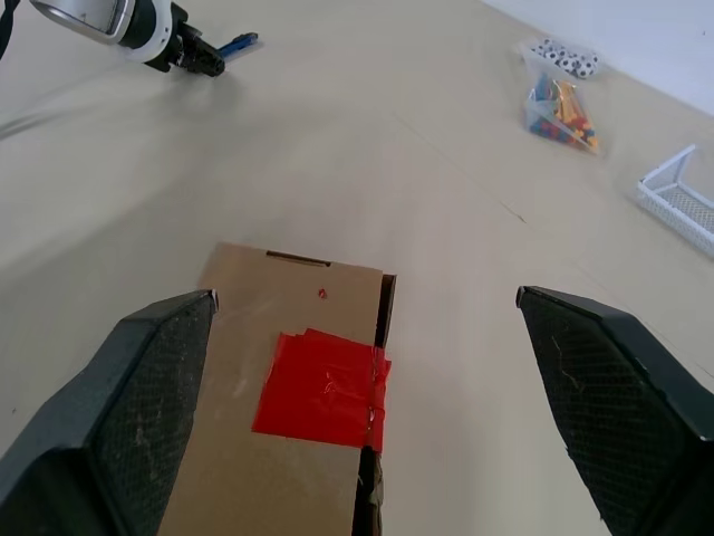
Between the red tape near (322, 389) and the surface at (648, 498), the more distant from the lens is the red tape near (322, 389).
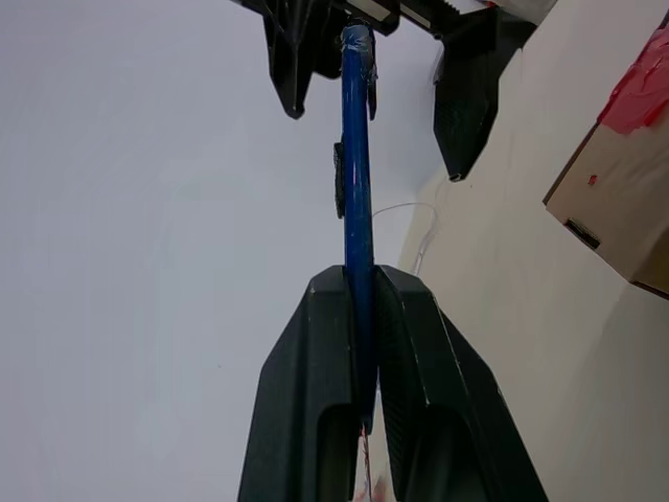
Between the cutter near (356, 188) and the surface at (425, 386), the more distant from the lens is the cutter near (356, 188).
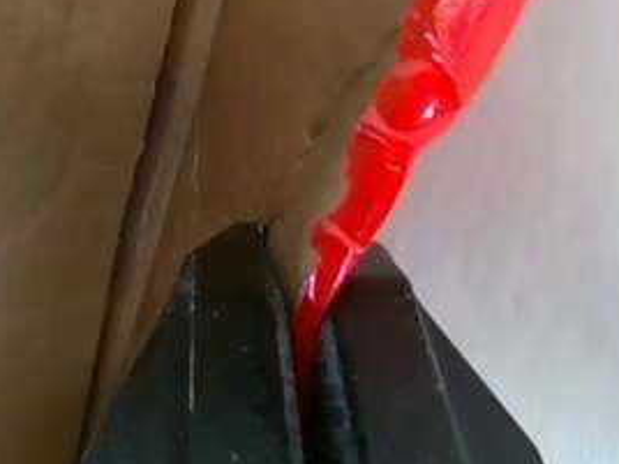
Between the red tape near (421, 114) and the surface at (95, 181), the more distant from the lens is the surface at (95, 181).
